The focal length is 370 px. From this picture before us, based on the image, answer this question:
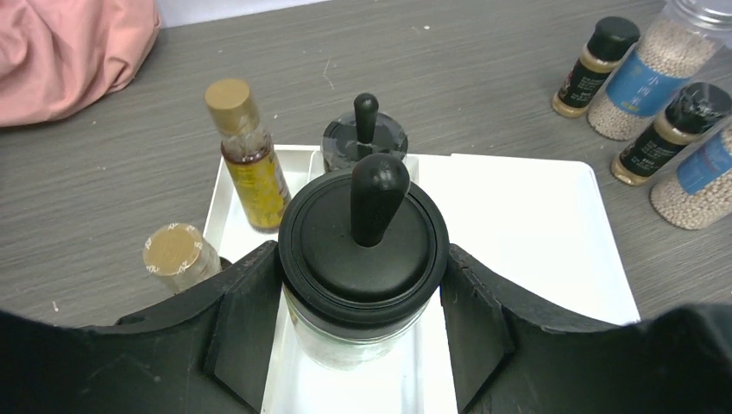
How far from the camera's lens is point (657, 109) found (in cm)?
38.4

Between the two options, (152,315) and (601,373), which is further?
(152,315)

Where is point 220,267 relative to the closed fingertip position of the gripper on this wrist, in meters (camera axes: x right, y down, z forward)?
(-0.076, 0.014, 0.052)

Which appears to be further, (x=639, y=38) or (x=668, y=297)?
(x=639, y=38)

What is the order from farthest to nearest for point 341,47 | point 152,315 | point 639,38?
point 341,47, point 639,38, point 152,315

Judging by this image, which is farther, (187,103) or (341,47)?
(341,47)

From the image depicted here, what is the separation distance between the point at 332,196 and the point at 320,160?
0.754ft

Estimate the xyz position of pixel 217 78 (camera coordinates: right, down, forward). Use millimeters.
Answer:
(-183, -163, 460)

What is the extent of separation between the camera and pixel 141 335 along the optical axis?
0.056 m

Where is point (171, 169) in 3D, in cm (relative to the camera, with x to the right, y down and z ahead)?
(-20.2, -4.2, 38.5)

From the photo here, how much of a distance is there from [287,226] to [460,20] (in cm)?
52.2

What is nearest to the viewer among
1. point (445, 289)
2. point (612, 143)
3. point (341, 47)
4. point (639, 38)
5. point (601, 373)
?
point (601, 373)

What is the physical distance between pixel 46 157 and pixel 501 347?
1.592 ft

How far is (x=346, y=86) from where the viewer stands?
45.8cm

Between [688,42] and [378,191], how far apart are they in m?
0.387

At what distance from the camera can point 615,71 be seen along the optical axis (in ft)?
1.412

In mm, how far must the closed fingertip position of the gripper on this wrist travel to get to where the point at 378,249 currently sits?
22

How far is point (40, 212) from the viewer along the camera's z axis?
0.354m

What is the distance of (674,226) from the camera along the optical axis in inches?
14.49

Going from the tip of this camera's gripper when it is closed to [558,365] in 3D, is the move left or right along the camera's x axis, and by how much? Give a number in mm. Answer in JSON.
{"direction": "right", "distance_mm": 32}

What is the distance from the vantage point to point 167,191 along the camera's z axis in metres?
0.371

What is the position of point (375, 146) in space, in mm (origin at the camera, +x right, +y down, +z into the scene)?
(7, -44, 262)

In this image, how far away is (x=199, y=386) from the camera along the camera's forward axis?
0.075 m

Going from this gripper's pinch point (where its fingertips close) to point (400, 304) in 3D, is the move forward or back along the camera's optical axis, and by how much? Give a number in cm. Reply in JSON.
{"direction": "back", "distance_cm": 2.5}

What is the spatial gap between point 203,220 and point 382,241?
0.904 feet

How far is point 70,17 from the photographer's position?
392 mm

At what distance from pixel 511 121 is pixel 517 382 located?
1.361ft
